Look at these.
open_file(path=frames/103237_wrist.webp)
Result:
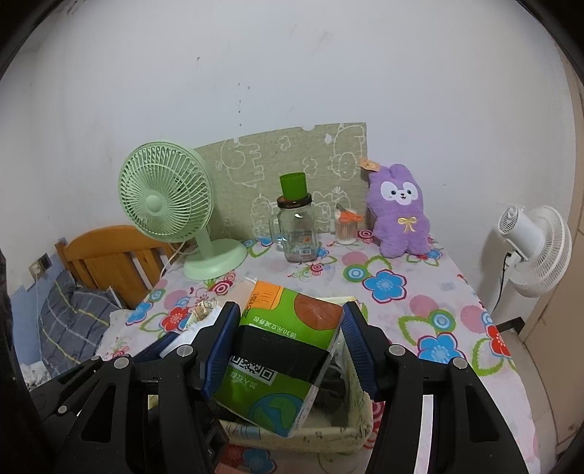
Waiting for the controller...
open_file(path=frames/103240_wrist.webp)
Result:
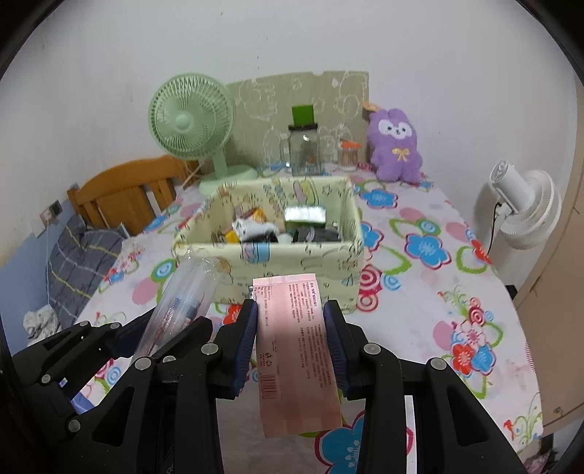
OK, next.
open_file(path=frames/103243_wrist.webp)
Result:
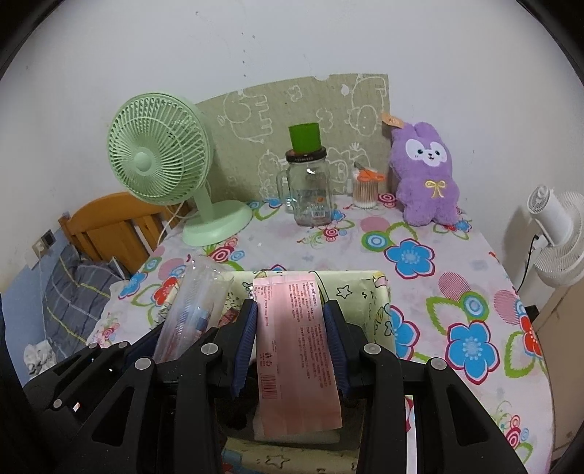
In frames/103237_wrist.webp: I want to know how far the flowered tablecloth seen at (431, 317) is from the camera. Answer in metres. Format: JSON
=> {"estimate_m": 0.291}
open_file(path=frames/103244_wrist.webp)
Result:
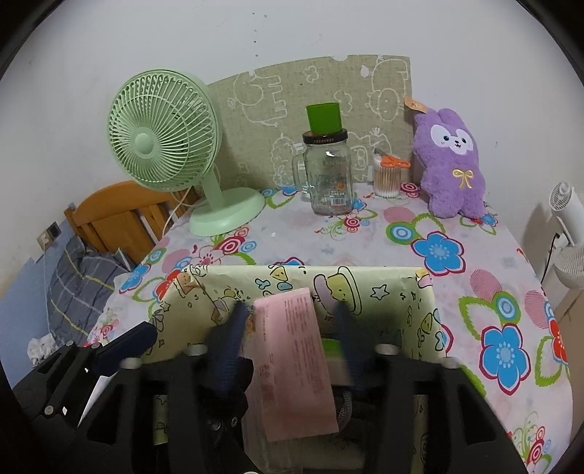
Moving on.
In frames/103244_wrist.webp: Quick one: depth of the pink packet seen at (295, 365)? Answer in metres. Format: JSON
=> {"estimate_m": 0.105}
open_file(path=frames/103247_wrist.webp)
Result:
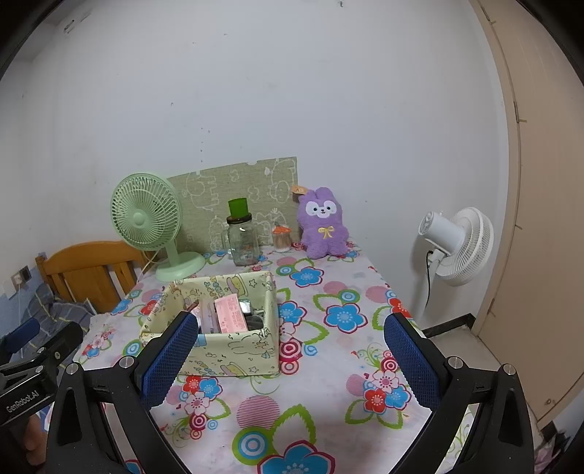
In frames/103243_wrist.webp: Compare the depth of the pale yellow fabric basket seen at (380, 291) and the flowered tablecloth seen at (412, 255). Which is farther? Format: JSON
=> {"estimate": "flowered tablecloth"}
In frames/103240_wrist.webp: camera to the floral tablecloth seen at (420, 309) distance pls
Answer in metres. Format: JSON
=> {"estimate_m": 0.225}
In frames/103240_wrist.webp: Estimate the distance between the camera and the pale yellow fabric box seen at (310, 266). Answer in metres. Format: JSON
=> {"estimate_m": 0.198}
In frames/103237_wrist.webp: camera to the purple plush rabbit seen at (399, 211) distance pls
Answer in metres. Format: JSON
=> {"estimate_m": 0.424}
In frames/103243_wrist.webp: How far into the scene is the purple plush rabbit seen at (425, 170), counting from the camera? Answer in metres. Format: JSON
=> {"estimate_m": 0.332}
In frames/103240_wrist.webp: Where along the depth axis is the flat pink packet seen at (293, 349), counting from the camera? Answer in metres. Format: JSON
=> {"estimate_m": 0.106}
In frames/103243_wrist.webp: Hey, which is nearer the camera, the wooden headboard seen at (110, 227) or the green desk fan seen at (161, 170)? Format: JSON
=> {"estimate": "green desk fan"}
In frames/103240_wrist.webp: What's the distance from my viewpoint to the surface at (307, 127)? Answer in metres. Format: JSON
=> {"estimate_m": 0.451}
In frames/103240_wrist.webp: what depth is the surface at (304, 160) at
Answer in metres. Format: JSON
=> {"estimate_m": 0.494}
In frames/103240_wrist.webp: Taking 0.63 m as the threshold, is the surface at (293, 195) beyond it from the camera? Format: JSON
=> {"estimate": false}
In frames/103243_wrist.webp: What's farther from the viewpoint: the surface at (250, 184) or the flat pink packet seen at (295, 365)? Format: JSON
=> {"estimate": "surface at (250, 184)"}
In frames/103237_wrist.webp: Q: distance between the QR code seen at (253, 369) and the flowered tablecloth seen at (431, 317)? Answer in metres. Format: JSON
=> {"estimate_m": 0.315}
